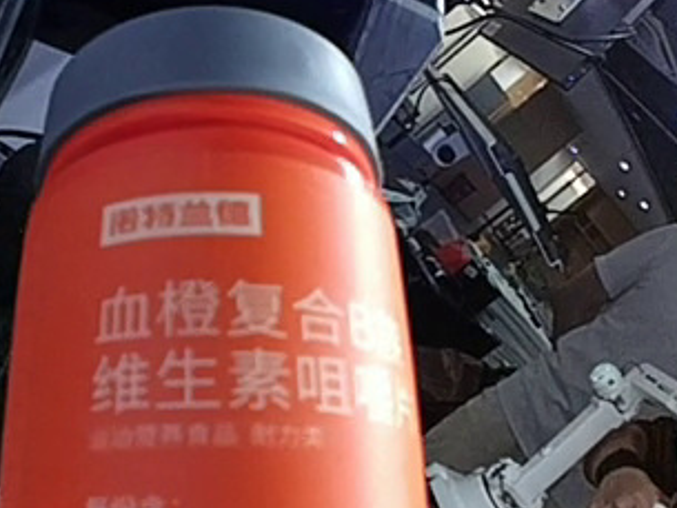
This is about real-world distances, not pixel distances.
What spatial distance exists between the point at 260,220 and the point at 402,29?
0.102 metres

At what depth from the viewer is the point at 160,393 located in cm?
7.0

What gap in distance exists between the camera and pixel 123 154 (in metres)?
0.085

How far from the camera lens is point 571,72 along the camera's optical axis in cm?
67.5

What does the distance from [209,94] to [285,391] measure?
3.8 centimetres

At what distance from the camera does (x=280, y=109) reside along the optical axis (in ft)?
0.298

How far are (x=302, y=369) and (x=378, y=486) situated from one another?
0.56 inches

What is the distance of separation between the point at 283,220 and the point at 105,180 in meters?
0.021

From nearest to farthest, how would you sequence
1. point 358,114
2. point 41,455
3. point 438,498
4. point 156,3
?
1. point 41,455
2. point 358,114
3. point 156,3
4. point 438,498

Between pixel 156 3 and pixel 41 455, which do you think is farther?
pixel 156 3

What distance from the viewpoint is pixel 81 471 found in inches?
2.70

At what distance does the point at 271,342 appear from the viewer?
0.075 metres

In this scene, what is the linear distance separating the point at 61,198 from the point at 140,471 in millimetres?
37

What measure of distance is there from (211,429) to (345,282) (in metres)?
0.023

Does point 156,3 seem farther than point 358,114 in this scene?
Yes

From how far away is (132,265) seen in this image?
78mm

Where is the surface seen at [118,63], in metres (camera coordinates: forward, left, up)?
(0.093, 0.028, 0.025)

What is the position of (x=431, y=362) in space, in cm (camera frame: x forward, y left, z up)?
(397.4, -49.5, -56.8)

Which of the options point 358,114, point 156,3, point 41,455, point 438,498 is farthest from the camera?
point 438,498

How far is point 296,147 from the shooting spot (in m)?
0.089

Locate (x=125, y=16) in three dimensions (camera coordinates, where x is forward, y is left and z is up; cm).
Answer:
(18.9, 5.6, 6.3)

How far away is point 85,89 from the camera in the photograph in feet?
0.307
